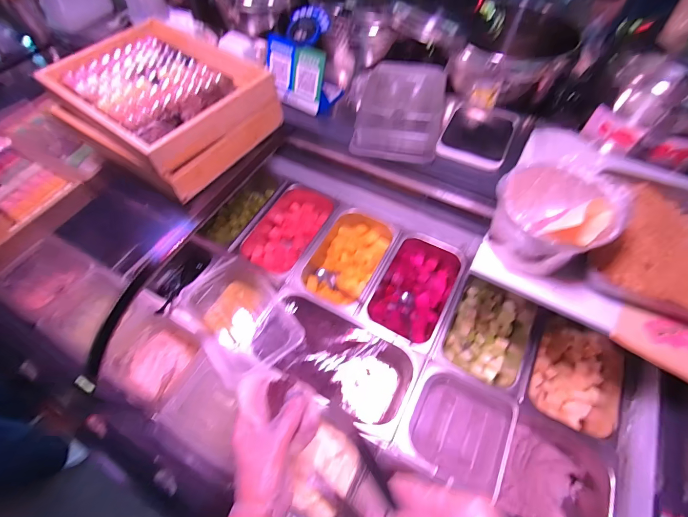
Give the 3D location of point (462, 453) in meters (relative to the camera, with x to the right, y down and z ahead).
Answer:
(0.196, 0.324, 0.559)

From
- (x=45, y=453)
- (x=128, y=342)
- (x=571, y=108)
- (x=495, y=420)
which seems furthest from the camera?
(x=45, y=453)

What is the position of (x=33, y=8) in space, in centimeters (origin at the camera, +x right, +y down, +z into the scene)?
(-97.9, -78.6, 101.8)

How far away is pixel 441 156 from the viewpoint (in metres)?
0.68

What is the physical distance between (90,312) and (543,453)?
0.95m

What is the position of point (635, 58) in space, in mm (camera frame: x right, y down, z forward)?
(573, -394, 666)

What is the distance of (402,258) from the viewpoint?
793mm

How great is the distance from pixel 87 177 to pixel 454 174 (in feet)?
2.93

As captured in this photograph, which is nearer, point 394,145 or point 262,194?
point 394,145

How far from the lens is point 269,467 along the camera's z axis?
1.233 feet

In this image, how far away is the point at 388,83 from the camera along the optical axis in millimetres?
739

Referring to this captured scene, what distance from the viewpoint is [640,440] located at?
0.55 meters

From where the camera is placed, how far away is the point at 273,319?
65.6cm

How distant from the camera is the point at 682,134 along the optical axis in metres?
0.67

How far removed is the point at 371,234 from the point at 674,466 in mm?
647

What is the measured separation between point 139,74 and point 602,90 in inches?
39.77

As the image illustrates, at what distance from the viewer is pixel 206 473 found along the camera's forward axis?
0.53m

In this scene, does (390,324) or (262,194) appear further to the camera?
(262,194)

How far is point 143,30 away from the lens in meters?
0.78

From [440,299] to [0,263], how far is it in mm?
955

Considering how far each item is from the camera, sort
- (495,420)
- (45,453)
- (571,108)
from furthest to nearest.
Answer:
(45,453) → (571,108) → (495,420)

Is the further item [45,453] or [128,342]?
[45,453]

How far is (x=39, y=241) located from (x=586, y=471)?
1222 mm
